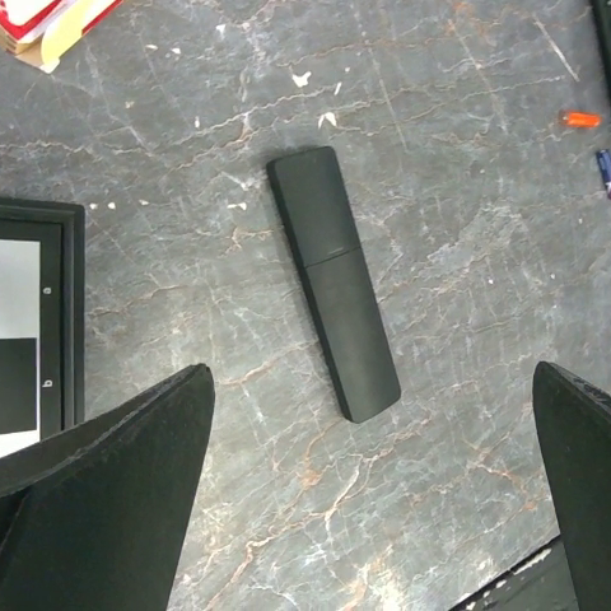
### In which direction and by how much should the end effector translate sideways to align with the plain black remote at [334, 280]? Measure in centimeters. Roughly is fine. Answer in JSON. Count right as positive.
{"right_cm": -2}

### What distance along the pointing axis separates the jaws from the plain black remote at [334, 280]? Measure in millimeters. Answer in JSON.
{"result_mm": 117}

